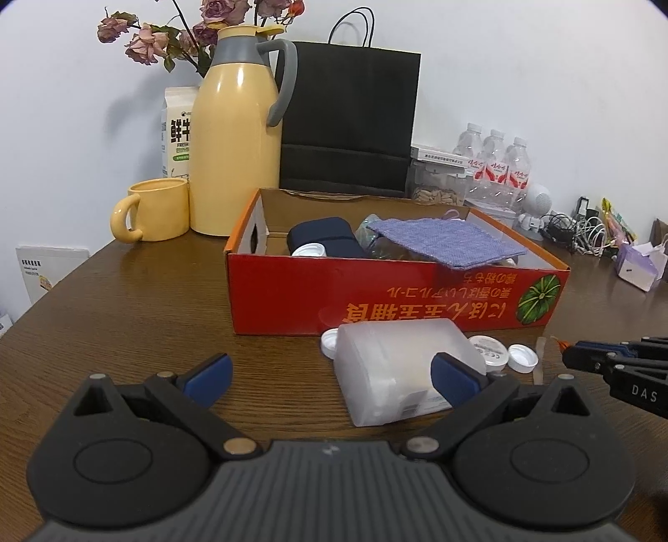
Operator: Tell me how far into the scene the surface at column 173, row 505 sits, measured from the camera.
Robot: 37 mm
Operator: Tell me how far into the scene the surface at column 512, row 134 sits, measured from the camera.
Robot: 594 mm
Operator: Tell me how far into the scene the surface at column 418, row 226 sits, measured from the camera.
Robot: 299 mm
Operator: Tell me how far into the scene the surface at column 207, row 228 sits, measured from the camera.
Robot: 417 mm
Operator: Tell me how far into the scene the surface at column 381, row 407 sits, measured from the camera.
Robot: 157 mm
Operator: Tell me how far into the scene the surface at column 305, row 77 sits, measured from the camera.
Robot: 463 mm
